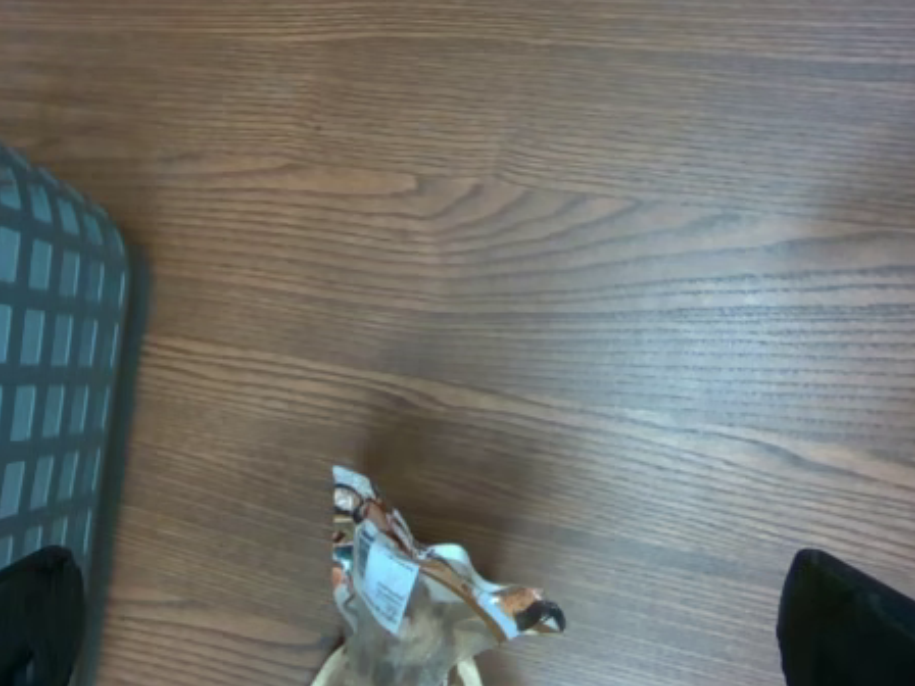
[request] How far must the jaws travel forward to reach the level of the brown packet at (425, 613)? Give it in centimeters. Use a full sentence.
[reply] To be level with the brown packet at (425, 613), the gripper must still advance 15.0 cm.
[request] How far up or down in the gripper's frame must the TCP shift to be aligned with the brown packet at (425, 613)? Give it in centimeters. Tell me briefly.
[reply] Move the gripper 16.9 cm down.
